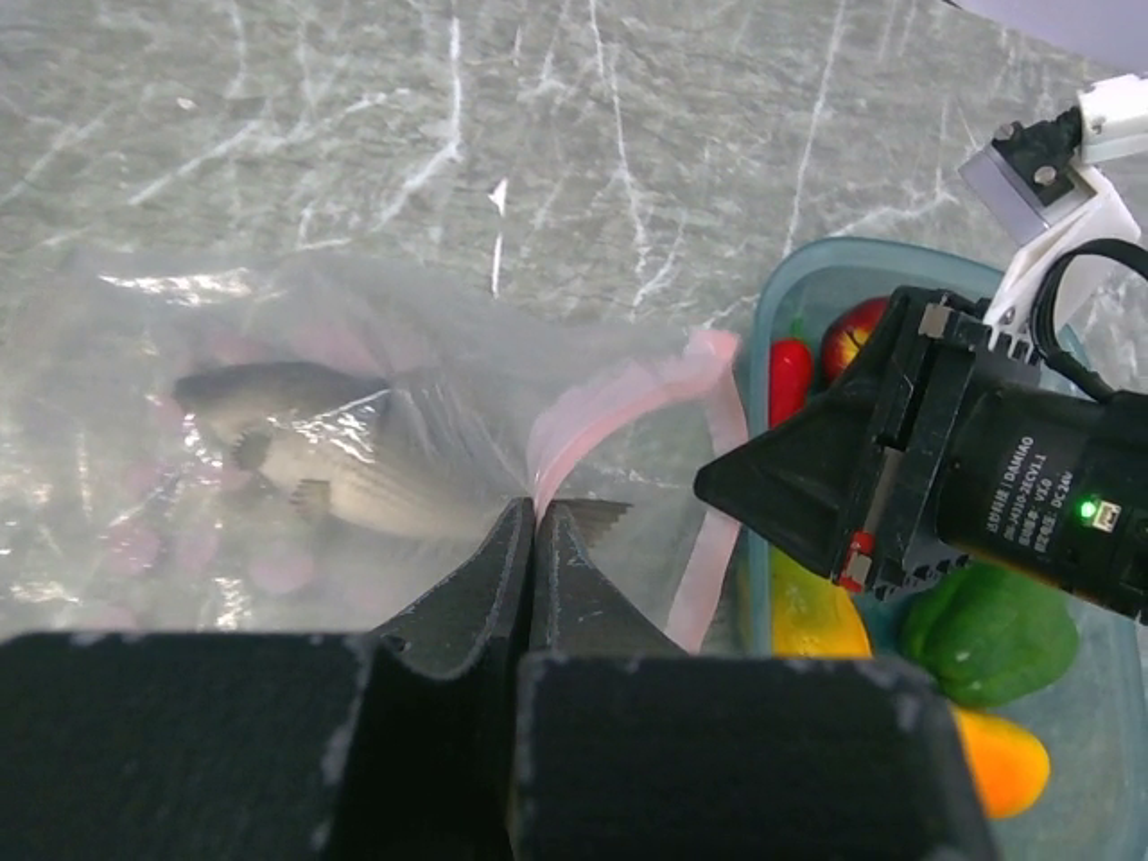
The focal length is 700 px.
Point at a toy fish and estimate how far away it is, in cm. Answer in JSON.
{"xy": [309, 426], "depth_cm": 36.4}
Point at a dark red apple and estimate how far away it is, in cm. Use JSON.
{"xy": [851, 330], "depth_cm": 42.3}
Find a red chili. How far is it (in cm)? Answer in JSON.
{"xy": [791, 359], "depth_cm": 43.2}
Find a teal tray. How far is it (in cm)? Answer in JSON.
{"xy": [1089, 718], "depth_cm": 48.6}
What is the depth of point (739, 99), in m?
0.505
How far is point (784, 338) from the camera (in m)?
0.452
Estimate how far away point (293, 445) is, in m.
0.359
